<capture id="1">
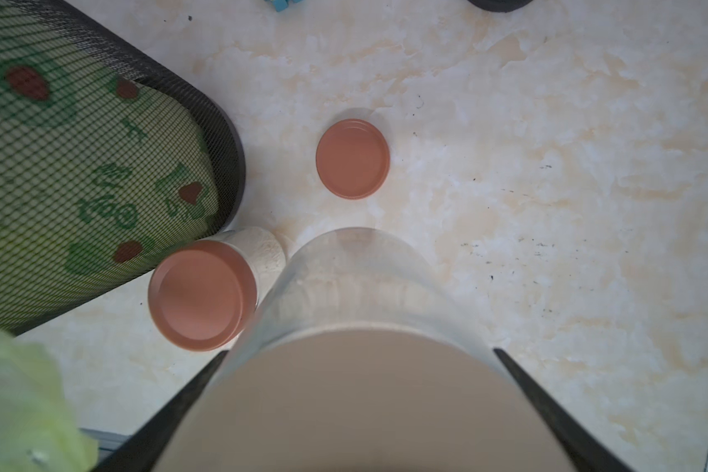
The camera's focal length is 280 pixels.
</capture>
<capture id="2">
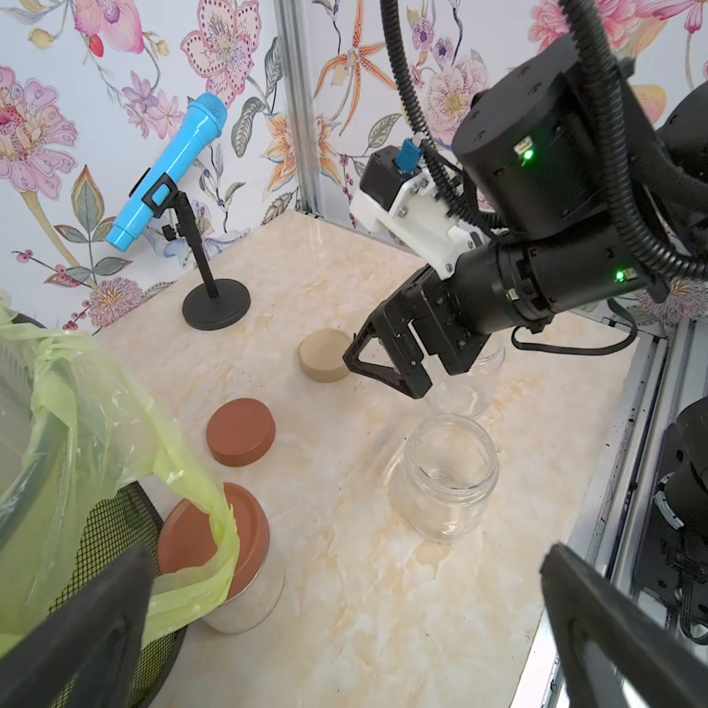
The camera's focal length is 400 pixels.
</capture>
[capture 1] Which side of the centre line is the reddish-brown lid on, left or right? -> Left
